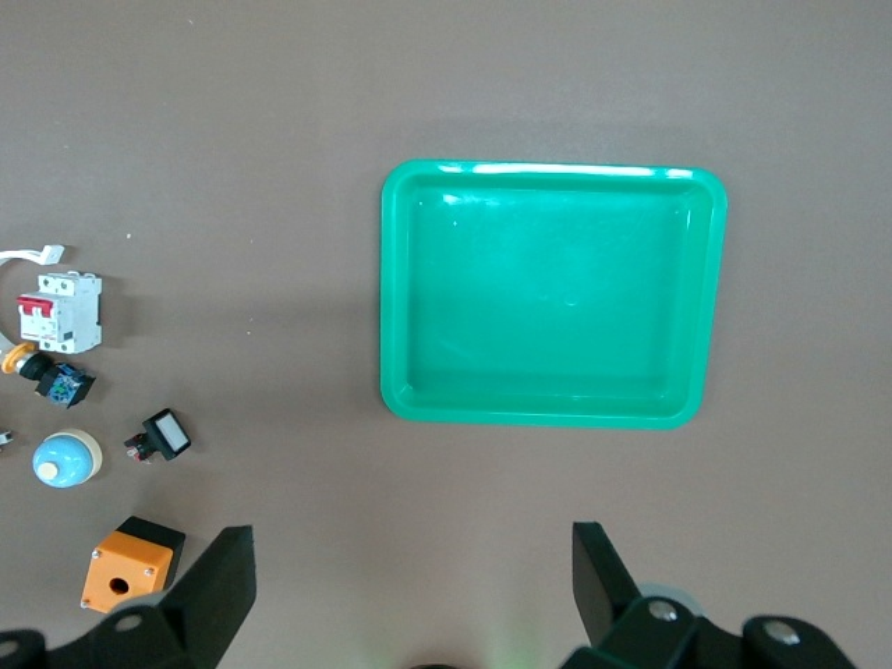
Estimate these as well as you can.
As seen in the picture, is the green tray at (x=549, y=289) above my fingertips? Yes.
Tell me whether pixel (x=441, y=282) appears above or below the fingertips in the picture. Pixel (x=441, y=282) appears above the fingertips in the picture.
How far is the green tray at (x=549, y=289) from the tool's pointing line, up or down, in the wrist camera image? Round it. Moving 6 centimeters up aligns it.
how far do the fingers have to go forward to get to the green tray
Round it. Around 41 centimeters forward.
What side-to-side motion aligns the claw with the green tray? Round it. Probably 12 centimeters to the right.
